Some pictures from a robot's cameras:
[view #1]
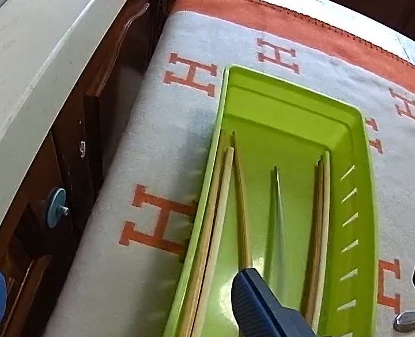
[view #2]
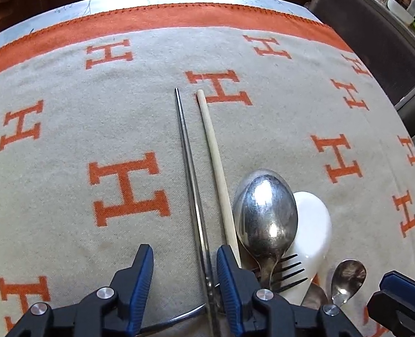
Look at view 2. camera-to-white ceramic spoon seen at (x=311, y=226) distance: 12cm
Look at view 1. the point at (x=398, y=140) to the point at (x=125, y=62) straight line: 32cm
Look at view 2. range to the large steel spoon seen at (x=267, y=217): 13cm
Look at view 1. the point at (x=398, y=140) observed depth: 33cm
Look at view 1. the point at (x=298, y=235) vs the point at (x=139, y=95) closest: the point at (x=298, y=235)
